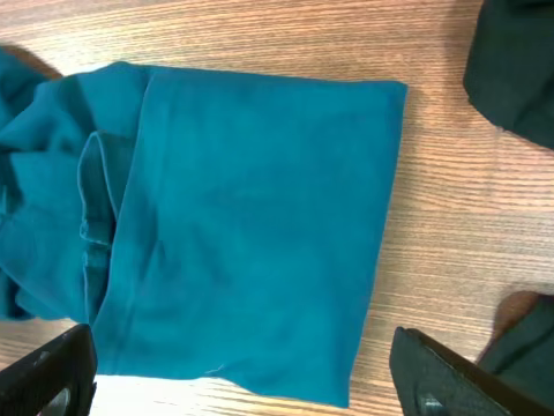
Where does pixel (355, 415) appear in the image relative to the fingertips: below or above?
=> Pixel (355, 415) appears below the fingertips in the image.
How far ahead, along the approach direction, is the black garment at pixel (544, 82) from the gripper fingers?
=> I'd say 5.3 inches.
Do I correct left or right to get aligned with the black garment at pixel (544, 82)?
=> It's right for the black garment at pixel (544, 82).
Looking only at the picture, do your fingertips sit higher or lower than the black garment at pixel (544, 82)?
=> The fingertips are lower in the picture.
